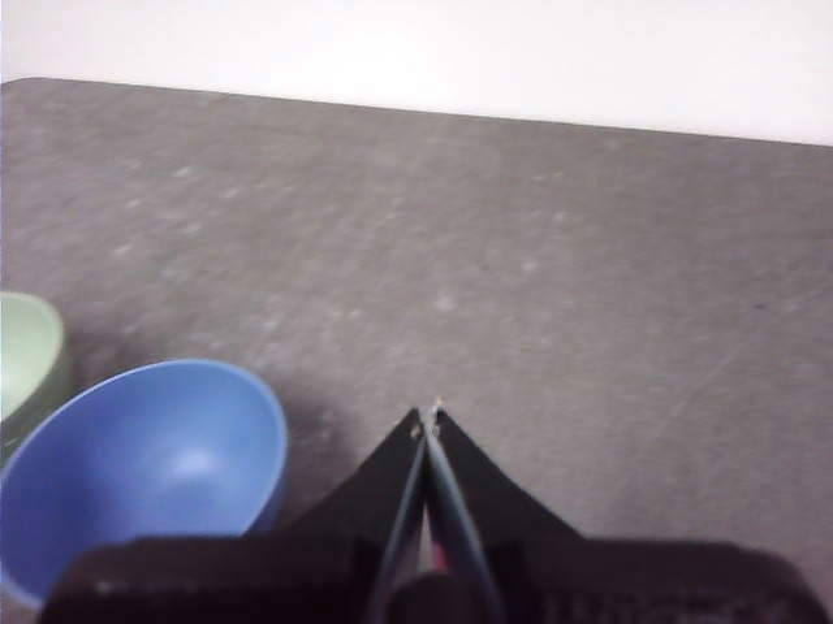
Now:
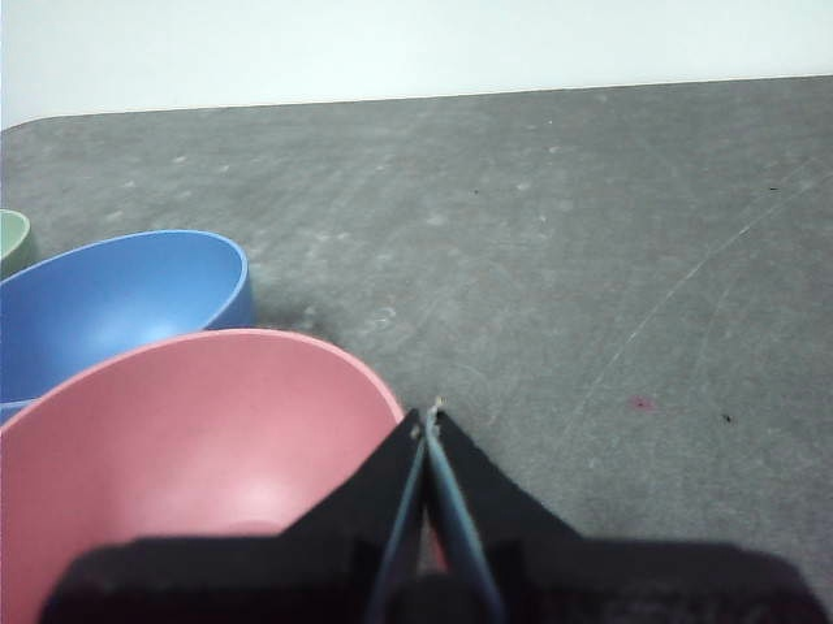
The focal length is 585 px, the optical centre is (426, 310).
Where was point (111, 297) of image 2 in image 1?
[146, 415]
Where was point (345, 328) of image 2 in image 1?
[361, 444]
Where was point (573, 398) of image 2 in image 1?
hidden
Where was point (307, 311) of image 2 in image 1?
[324, 416]
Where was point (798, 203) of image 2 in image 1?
[784, 332]
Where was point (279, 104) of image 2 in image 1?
[282, 98]
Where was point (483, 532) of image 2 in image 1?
on the gripper
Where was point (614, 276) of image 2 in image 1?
[610, 407]
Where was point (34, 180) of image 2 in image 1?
[31, 180]
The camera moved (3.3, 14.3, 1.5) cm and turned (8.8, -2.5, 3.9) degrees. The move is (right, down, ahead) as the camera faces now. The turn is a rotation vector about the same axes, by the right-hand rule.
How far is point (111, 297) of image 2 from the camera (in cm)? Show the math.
Same point in image 1: (146, 415)
Lens distortion: small
Corrected for the turn = (146, 415) rotated by (-8.8, 2.5, -3.9) degrees = (177, 527)
Disparity in y = 527 - 297 = 230 px
Pixels from centre = 527 - 310 = 217 px
Depth = (focal length * move down - pixels from centre * move ahead) / disparity = (585 * 14.3 - 217 * 1.5) / 230 = (8365.5 - 325.5) / 230 = 8040 / 230 = 35.0 cm
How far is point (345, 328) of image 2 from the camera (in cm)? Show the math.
Same point in image 1: (361, 444)
Lens distortion: small
Corrected for the turn = (361, 444) rotated by (-8.8, 2.5, -3.9) degrees = (397, 546)
Disparity in y = 546 - 328 = 218 px
Pixels from centre = 546 - 310 = 236 px
Depth = (focal length * move down - pixels from centre * move ahead) / disparity = (585 * 14.3 - 236 * 1.5) / 218 = (8365.5 - 354) / 218 = 8011.5 / 218 = 36.8 cm
